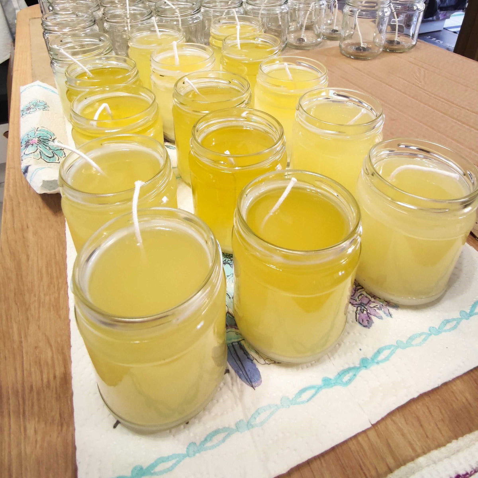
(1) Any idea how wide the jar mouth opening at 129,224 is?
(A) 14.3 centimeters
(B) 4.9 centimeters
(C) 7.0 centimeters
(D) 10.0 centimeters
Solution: (C) 7.0 centimeters
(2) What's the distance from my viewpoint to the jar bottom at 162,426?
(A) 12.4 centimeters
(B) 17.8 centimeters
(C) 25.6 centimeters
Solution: (C) 25.6 centimeters
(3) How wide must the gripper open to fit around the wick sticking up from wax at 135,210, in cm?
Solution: 0.3 centimeters
